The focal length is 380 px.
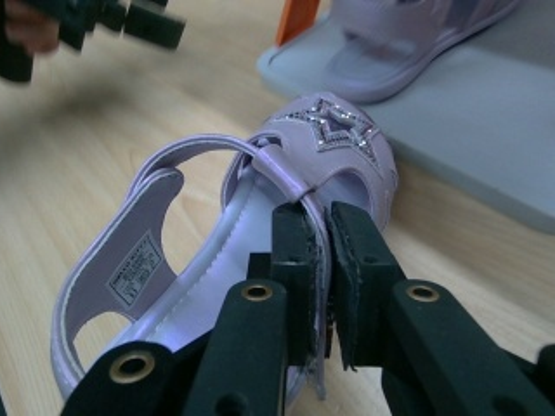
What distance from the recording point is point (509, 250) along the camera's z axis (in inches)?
6.66

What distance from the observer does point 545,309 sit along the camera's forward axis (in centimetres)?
15.1

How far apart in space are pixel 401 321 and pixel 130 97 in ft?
1.027

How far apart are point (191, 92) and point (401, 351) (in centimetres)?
27.8

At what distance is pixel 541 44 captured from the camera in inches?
9.35

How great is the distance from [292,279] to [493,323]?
0.117m

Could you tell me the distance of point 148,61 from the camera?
35.2 cm

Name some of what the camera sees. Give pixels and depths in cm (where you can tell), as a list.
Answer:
- sandal (264,227)
- sparkly star (333,130)
- small white label (132,267): 13.9 cm

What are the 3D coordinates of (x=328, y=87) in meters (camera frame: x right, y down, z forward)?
(0.033, -0.077, 0.240)

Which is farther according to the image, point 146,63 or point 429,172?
point 146,63

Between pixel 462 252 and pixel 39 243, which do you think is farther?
pixel 39 243

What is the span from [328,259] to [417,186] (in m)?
0.127

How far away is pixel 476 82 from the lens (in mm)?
228

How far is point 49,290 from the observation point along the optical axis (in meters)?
0.213

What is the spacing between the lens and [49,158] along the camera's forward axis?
0.291m

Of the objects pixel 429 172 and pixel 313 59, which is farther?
pixel 313 59

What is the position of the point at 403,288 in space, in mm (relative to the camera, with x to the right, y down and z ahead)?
(24, 15, 72)

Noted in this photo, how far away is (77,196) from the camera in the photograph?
257mm
